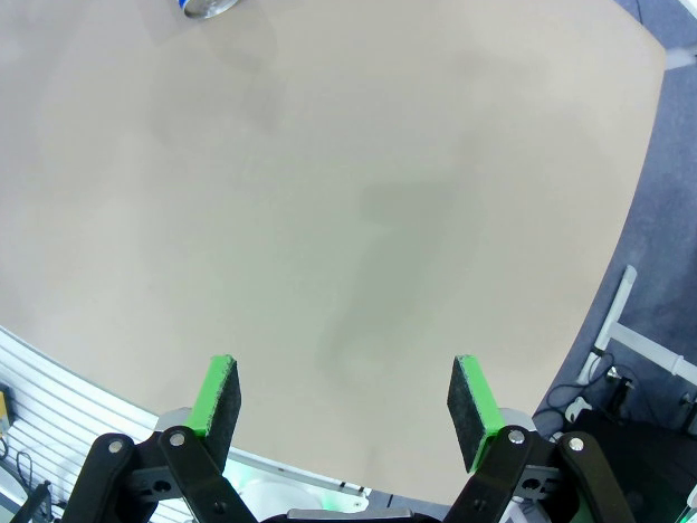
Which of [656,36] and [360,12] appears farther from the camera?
[656,36]

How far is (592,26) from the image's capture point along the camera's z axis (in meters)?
0.32

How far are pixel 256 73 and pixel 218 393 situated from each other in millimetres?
286

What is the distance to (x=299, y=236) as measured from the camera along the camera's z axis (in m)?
0.34

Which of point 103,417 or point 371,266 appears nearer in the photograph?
point 371,266

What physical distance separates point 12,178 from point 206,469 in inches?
16.15

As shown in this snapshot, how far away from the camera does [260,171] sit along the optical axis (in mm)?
324

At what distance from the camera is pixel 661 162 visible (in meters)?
1.22

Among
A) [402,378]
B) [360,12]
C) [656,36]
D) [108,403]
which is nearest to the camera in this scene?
[360,12]

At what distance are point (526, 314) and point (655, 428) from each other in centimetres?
163.7

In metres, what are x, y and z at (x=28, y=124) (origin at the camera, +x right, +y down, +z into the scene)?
(-0.323, -0.140, 0.301)

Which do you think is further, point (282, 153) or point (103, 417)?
point (103, 417)

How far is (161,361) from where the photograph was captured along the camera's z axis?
0.35 meters

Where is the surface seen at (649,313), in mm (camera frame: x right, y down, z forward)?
(1231, 206, 1325)

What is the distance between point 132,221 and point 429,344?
29.0cm

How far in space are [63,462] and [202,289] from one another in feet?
1.64

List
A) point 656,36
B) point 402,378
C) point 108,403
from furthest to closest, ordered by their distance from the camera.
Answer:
point 656,36 → point 108,403 → point 402,378

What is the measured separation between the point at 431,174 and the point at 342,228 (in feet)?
0.29

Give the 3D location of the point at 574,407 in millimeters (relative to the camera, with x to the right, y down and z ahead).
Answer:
(879, 562, 1333)

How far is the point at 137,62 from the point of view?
302 mm

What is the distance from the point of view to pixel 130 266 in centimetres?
33.0

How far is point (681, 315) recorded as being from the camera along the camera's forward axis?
4.420 ft

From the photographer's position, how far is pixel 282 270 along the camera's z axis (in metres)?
0.34
